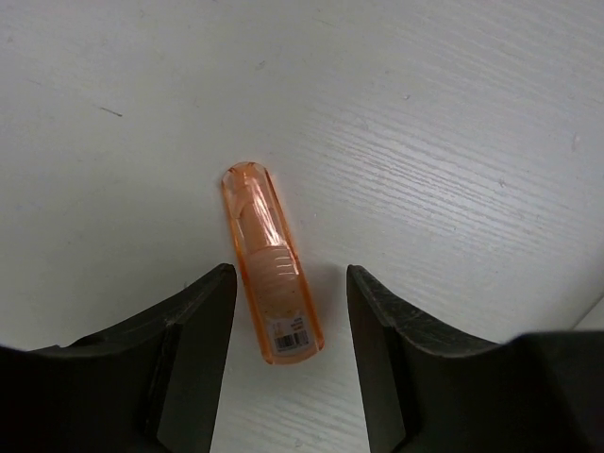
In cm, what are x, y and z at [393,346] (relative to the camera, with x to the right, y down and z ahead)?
(1.7, 2.3, 7.3)

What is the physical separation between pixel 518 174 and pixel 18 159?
21.8cm

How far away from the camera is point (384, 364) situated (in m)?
0.079

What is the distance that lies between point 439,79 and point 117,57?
139 mm

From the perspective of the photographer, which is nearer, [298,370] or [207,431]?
[207,431]

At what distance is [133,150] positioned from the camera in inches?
6.22

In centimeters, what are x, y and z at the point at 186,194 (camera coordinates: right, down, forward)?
(-5.1, -1.6, 15.9)

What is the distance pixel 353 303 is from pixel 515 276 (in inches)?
3.42

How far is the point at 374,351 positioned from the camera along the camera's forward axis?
0.295 ft

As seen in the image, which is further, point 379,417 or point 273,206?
point 273,206

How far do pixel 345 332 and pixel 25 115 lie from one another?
0.548ft

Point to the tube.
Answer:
[264, 255]

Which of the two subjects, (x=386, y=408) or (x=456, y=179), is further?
(x=456, y=179)

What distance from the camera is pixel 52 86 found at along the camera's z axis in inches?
6.15

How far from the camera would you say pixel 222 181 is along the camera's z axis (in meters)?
0.159

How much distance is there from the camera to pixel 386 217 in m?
0.162

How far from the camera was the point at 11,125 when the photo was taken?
15.6 centimetres

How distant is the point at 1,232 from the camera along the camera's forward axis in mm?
158
